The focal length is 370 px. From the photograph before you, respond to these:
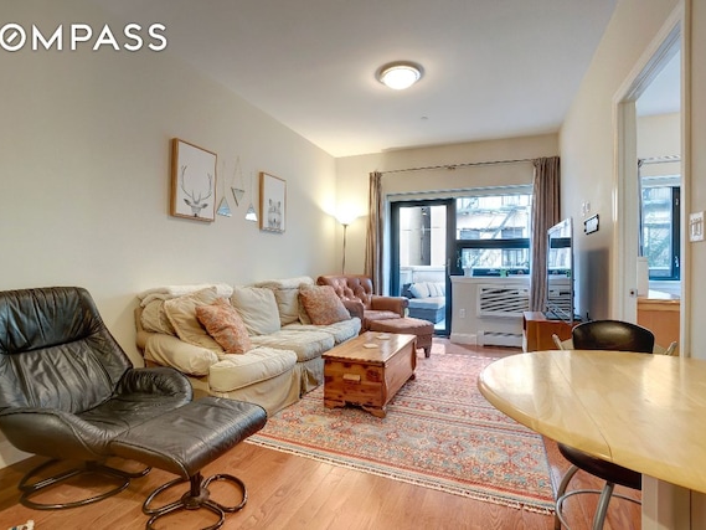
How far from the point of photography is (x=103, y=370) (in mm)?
2099

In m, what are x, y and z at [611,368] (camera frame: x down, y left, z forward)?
(0.33, -0.83, 1.24)

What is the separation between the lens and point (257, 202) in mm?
4031

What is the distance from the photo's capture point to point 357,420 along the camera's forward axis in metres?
2.57

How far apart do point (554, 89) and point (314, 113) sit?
241 centimetres

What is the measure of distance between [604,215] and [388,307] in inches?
102

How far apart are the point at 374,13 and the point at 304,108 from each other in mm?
1672

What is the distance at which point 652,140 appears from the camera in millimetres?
4080

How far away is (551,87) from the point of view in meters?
3.61

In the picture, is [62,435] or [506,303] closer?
[62,435]

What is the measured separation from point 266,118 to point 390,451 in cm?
356

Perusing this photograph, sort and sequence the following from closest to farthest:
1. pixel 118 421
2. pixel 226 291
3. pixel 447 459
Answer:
pixel 118 421
pixel 447 459
pixel 226 291

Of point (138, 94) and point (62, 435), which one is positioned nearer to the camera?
point (62, 435)

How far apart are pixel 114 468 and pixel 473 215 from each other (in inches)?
192

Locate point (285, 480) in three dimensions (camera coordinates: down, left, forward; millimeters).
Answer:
(1079, 337, 1862)

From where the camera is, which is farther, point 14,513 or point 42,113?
point 42,113

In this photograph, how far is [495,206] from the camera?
526 cm

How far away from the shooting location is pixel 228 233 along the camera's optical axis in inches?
142

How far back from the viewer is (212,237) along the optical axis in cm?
341

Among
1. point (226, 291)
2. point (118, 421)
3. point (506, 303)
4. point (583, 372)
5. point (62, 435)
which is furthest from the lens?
point (506, 303)

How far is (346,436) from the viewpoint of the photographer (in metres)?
2.33

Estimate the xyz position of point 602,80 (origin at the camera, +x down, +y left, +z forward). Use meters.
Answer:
(-1.40, -1.88, 2.90)

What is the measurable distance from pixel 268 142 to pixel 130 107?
172 centimetres
